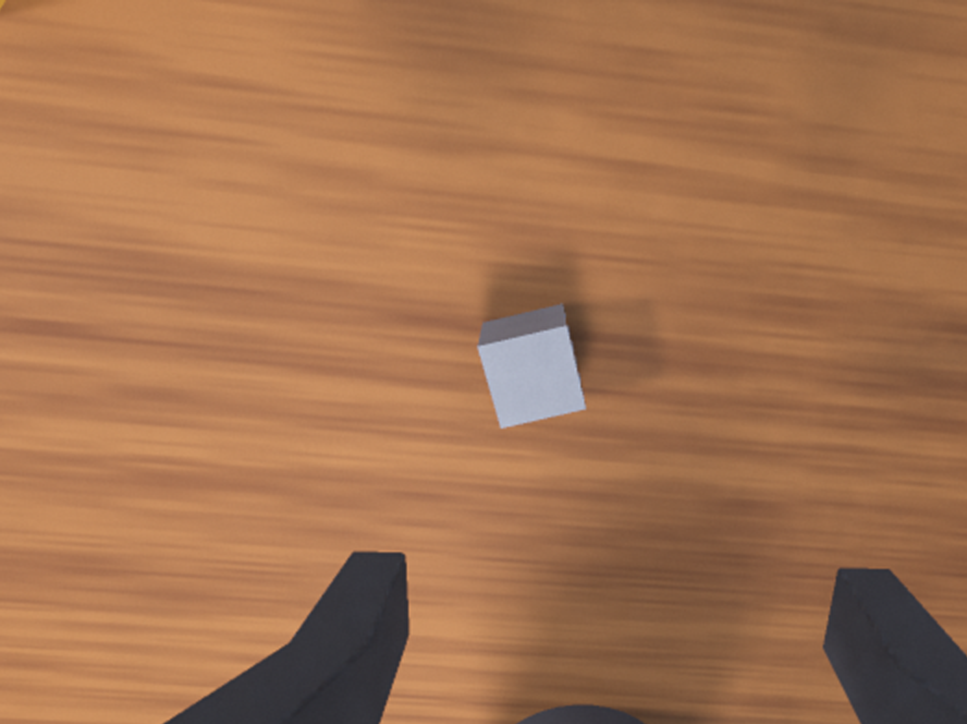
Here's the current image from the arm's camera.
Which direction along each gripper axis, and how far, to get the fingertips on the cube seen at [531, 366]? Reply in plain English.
18 mm to the left, 15 mm up and 82 mm forward.
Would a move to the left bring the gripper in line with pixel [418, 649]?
yes
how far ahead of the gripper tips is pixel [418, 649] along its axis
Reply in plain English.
About 107 mm along the axis.
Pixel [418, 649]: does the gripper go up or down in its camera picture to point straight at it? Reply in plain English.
Down from the camera's view.
